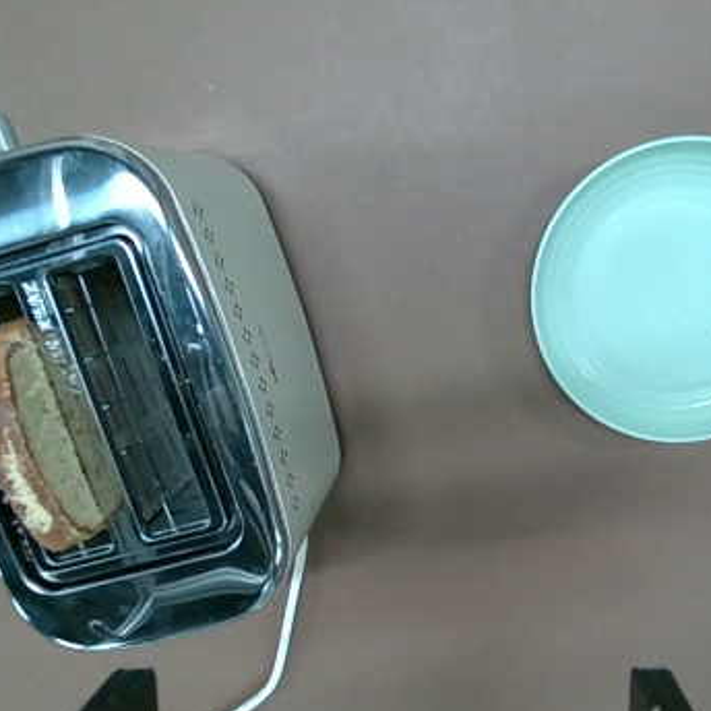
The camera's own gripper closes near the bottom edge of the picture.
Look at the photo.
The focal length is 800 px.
How far are the gripper fingertips from the pale green plate seen at (685, 286)?
~43.0 cm

Estimate how far the toaster seen at (265, 375) sits to the left or right of the gripper tips.
left: 8.6 cm

What forward distance along the tool axis separates the fingertips from the toaster seen at (265, 375)?
~26.3 cm

